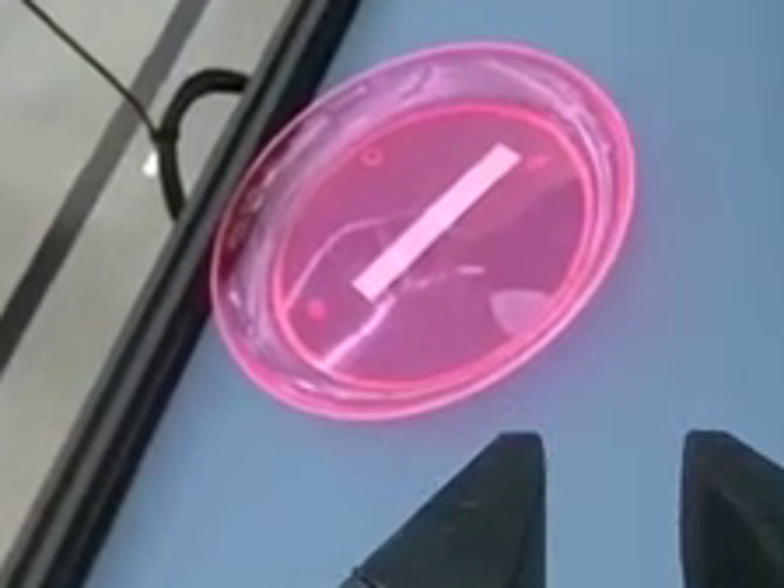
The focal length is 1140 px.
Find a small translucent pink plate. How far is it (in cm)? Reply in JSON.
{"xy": [425, 236], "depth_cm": 40.1}
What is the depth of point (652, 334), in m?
0.349
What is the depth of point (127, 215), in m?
1.812
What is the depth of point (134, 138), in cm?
191.1
